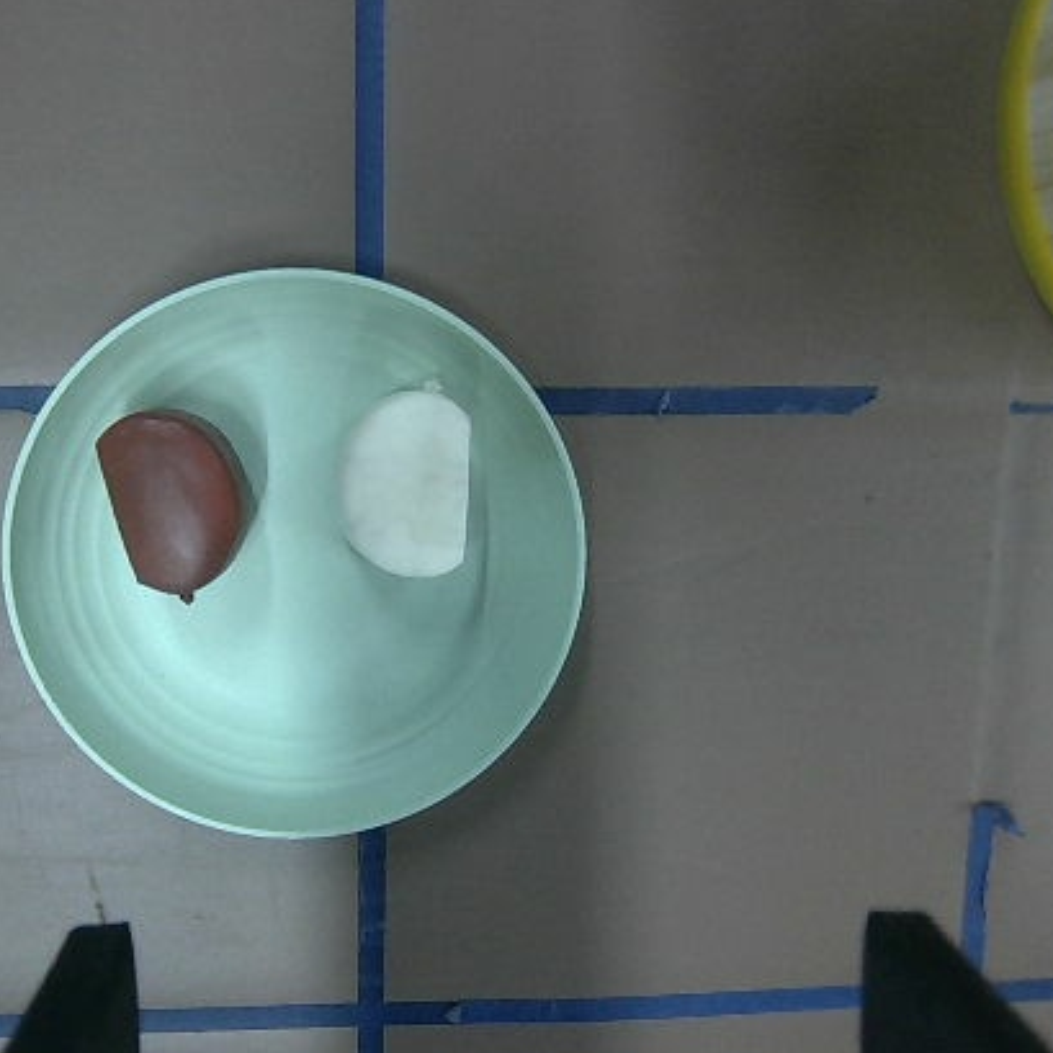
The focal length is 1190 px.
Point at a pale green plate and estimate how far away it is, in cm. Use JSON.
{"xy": [325, 693], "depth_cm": 44.2}
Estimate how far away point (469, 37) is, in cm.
41.2
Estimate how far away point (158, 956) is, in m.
0.46
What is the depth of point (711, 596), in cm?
44.9
